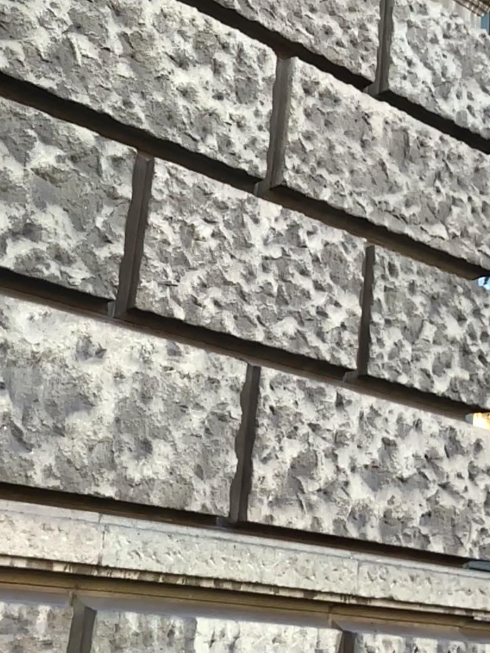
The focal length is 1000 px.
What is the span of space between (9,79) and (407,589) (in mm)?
1933

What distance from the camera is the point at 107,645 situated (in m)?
2.48

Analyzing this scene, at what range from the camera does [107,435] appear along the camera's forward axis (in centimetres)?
256

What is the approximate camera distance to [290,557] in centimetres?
289

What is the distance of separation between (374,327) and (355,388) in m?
0.22

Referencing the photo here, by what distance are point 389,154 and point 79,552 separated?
1728 mm

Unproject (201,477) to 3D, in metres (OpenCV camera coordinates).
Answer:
(-0.12, 0.41, 2.75)

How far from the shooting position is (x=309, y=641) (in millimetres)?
2874

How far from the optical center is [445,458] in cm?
334

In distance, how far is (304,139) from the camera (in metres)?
3.15

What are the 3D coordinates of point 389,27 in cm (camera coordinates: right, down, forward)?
(51, -106, 351)

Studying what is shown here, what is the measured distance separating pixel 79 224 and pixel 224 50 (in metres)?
0.81

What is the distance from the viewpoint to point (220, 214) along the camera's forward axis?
291cm

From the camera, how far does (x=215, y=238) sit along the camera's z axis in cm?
289

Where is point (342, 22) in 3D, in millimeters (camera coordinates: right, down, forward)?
(331, -1032, 3358)

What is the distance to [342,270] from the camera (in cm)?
318
